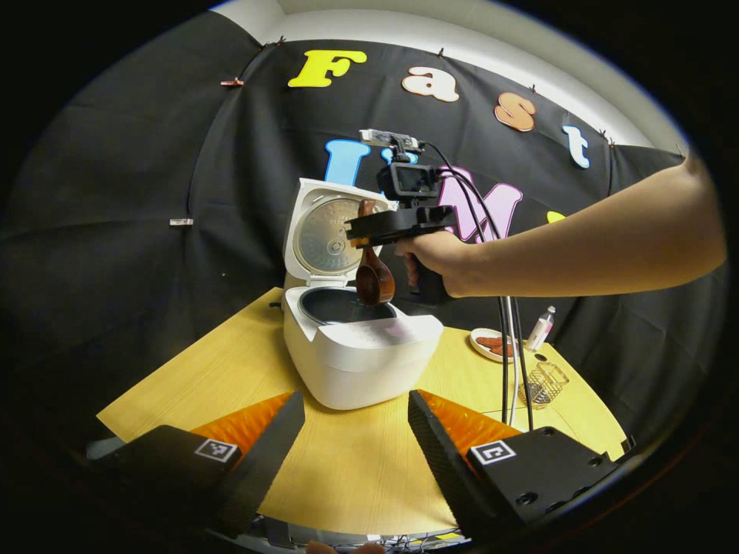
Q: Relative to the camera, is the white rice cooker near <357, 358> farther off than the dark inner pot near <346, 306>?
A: no
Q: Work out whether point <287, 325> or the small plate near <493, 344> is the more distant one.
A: small plate near <493, 344>
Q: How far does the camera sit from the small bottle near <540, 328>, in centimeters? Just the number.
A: 71.2
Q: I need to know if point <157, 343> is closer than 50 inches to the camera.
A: yes
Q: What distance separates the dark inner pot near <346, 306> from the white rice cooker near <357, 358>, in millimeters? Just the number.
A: 270
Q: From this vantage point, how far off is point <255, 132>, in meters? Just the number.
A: 0.700
